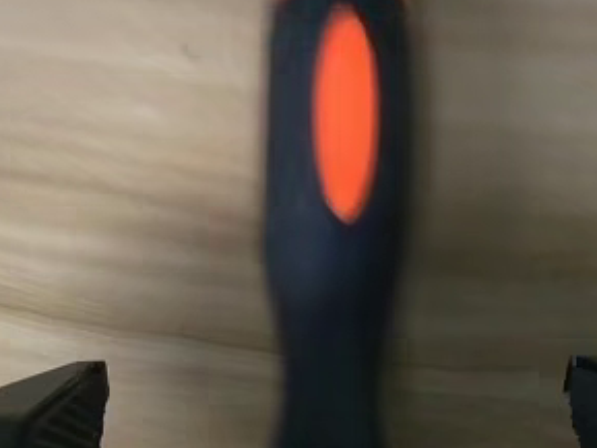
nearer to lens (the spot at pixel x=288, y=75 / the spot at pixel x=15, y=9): The spot at pixel x=288, y=75.
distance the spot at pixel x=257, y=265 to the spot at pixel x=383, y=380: 3 cm.
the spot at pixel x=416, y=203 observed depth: 14 cm.
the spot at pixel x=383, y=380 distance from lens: 13 cm.
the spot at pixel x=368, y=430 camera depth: 12 cm.
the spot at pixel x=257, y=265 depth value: 14 cm.
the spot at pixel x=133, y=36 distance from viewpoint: 15 cm.
